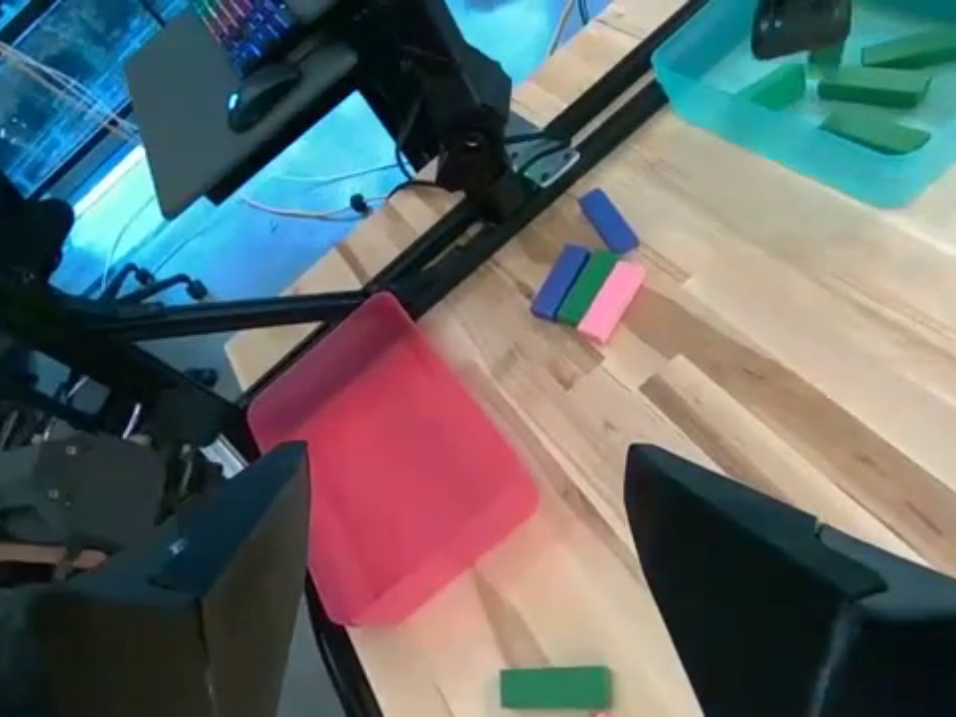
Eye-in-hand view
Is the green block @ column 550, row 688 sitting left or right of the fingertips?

Looks like right.

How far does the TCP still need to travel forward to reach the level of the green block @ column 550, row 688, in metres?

Approximately 0.234 m.

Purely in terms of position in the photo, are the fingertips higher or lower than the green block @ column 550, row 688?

The fingertips are higher in the photo.

